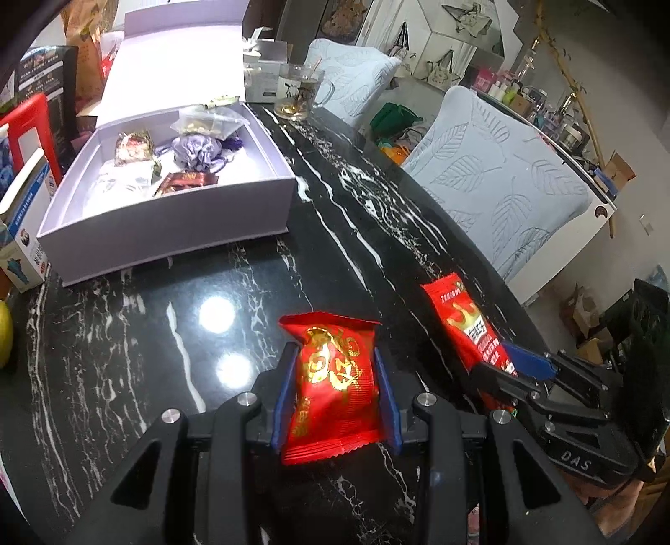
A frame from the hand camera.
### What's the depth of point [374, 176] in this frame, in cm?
about 34.6 centimetres

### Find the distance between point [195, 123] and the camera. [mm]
about 223 millimetres

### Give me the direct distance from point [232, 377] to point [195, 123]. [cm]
about 27.3 centimetres

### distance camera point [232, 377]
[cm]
about 14.4 centimetres

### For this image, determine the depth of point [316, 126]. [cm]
about 42.0 centimetres

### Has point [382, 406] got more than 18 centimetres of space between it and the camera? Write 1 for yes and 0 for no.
0

